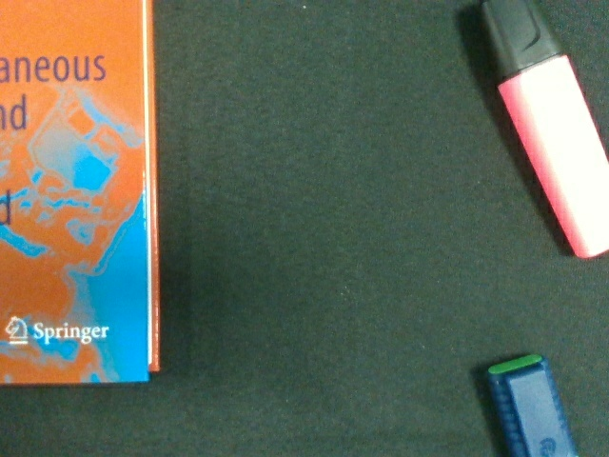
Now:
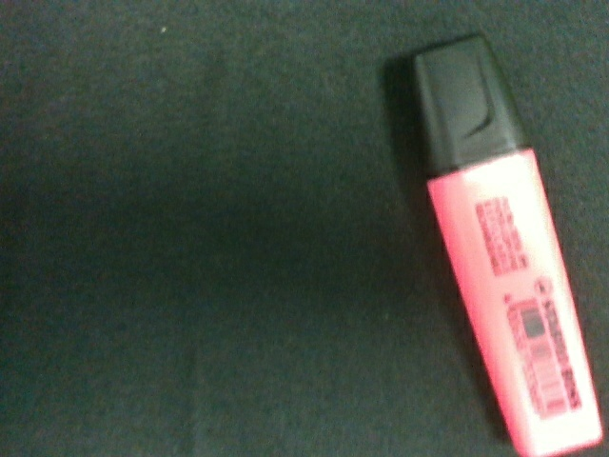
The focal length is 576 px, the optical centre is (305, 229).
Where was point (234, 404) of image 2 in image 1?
[383, 253]
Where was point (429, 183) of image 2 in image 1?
[500, 85]
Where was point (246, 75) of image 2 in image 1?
[365, 32]
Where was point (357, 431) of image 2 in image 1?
[467, 261]
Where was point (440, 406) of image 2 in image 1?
[521, 237]
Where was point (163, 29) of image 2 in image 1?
[305, 8]
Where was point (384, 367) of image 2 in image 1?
[481, 216]
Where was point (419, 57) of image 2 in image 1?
[485, 3]
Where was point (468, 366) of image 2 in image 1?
[537, 208]
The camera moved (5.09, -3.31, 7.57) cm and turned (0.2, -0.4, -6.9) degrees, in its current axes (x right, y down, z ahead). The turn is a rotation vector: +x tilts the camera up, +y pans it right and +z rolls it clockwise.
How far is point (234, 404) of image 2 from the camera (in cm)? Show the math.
In image 1: (383, 253)
Lens distortion: small
With the camera's turn undone = (383, 253) rotated by (-0.2, 0.4, 6.9) degrees = (384, 264)
Shift in x = 384 - 234 = 150 px
Pixels from centre = 384 - 305 = 79 px
Depth = (focal length * move right - pixels from centre * move ahead) / shift = (576 * 5.09 - 79 * 7.57) / 150 = (2931.84 - 598.03) / 150 = 2333.81 / 150 = 15.6 cm
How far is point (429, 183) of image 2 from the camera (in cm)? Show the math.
In image 1: (500, 85)
Lens distortion: small
With the camera's turn undone = (500, 85) rotated by (-0.2, 0.4, 6.9) degrees = (520, 112)
Shift in x = 520 - 429 = 91 px
Pixels from centre = 520 - 305 = 215 px
Depth = (focal length * move right - pixels from centre * move ahead) / shift = (576 * 5.09 - 215 * 7.57) / 91 = (2931.84 - 1627.55) / 91 = 1304.29 / 91 = 14.3 cm
